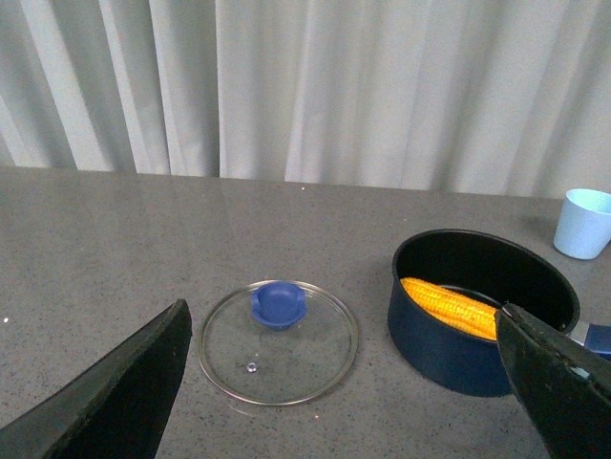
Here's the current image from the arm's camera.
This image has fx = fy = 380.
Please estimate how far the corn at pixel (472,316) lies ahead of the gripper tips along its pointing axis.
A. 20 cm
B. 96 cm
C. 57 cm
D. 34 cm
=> A. 20 cm
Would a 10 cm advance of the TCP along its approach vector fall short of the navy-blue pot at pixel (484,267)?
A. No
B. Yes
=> B. Yes
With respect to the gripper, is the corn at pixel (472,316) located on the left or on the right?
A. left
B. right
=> B. right
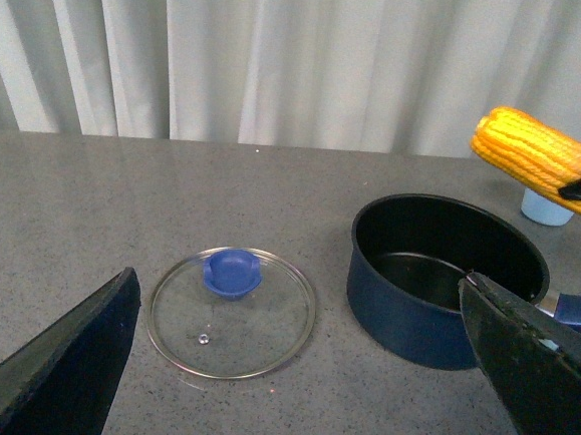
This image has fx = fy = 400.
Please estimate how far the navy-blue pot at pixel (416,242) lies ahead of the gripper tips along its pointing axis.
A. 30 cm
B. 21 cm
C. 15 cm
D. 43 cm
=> A. 30 cm
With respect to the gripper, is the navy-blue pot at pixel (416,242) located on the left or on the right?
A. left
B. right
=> B. right
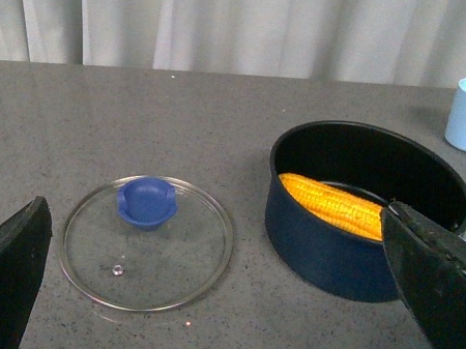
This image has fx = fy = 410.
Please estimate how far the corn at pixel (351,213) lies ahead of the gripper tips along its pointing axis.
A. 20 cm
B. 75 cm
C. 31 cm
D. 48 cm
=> A. 20 cm
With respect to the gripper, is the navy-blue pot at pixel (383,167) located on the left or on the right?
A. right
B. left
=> A. right
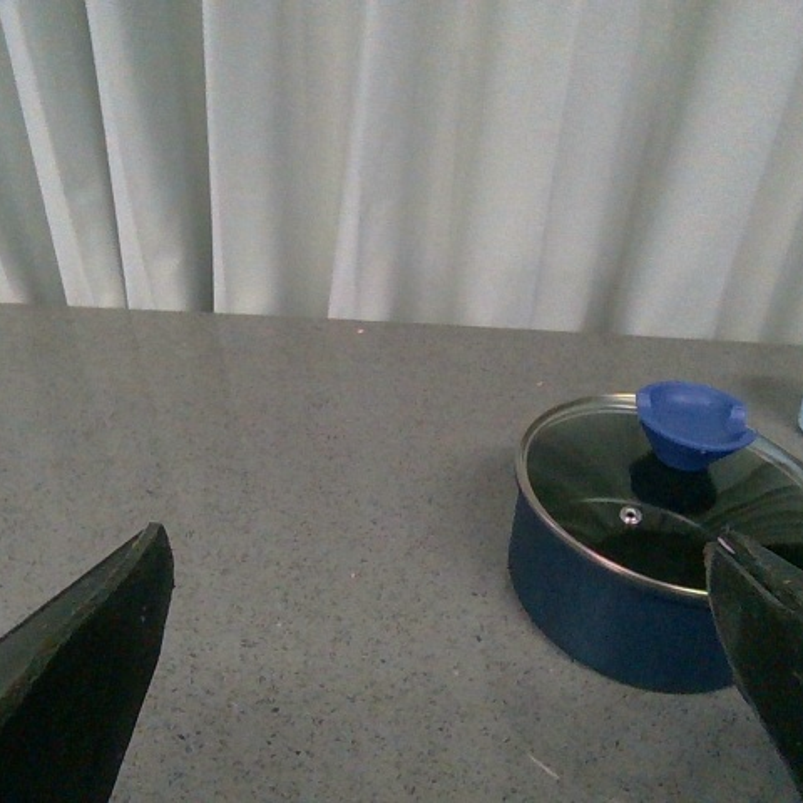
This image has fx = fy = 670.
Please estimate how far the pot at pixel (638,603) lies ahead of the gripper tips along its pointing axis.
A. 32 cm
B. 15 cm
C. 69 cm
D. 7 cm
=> B. 15 cm
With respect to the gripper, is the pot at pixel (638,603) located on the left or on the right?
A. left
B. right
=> B. right
